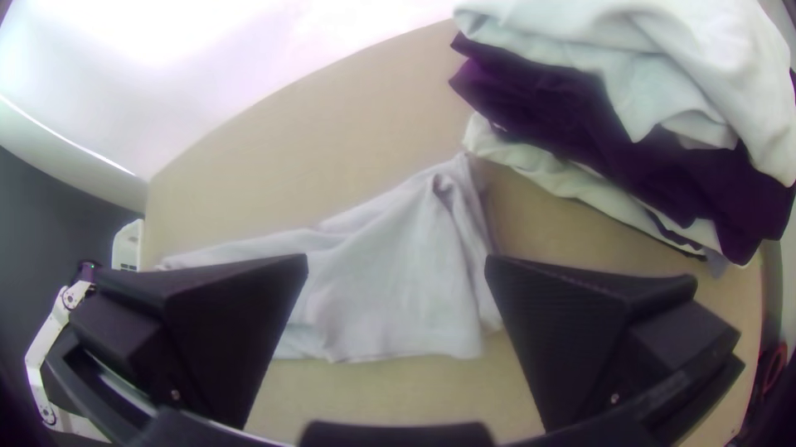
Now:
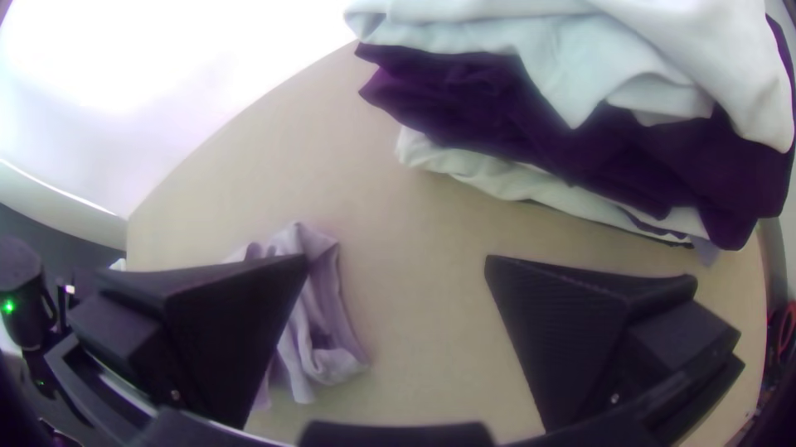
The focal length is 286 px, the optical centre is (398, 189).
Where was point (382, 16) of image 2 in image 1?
[488, 19]
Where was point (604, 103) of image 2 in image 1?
[658, 125]
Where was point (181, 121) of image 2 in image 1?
[222, 86]
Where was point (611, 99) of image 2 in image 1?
[664, 124]
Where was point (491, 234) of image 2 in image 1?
[540, 226]
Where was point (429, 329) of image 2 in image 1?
[476, 307]
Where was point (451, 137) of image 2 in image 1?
[525, 135]
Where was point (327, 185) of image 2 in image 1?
[386, 164]
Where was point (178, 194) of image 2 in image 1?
[215, 158]
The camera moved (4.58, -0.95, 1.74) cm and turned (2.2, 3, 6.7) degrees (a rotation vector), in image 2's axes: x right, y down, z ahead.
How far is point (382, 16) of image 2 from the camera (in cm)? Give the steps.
In image 1: (488, 19)
Lens distortion: too large to triangulate
Estimated depth ≈ 13.8 cm
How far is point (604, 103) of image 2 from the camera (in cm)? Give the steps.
In image 1: (658, 125)
Lens distortion: too large to triangulate
Estimated depth ≈ 10.3 cm
